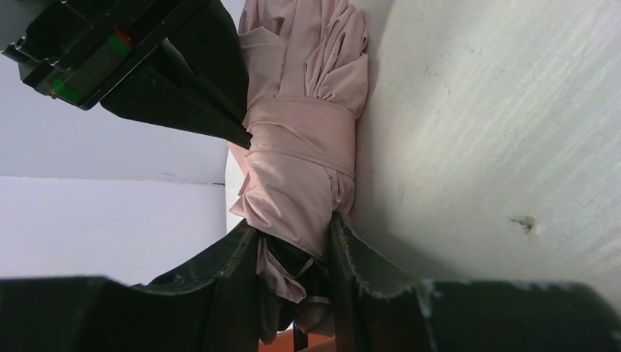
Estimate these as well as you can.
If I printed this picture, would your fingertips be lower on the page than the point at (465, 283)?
No.
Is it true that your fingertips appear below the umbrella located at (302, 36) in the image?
Yes.
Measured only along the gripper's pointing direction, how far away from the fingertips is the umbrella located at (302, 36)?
5.9 cm.
